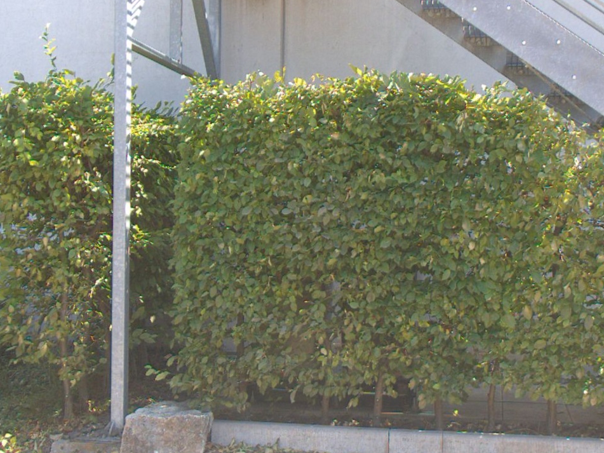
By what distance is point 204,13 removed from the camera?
7462mm

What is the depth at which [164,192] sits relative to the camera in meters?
6.73

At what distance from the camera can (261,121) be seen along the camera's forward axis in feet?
18.6

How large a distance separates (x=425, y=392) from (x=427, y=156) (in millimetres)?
1240

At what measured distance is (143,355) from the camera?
300 inches

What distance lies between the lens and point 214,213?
564 centimetres

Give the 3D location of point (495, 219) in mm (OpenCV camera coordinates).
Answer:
(1030, -34, 5453)

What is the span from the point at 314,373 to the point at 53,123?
2020 millimetres

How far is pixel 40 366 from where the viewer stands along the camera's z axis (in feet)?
23.0

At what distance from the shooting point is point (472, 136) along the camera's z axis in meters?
5.37

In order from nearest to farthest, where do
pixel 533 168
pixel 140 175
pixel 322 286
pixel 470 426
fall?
1. pixel 533 168
2. pixel 322 286
3. pixel 470 426
4. pixel 140 175

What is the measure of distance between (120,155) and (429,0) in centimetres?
208

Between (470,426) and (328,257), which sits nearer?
(328,257)

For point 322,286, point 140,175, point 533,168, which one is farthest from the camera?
point 140,175

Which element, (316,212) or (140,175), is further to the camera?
(140,175)

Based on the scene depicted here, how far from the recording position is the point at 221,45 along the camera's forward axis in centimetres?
791

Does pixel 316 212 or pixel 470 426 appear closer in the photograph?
pixel 316 212

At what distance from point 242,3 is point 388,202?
3112 mm

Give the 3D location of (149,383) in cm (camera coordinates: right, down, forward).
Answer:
(-103, 101, 697)

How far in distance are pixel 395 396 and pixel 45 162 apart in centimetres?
233

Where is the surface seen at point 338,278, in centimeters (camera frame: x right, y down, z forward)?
(20, 27, 560)

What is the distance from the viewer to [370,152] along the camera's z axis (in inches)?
216

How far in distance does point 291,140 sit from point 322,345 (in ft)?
4.66
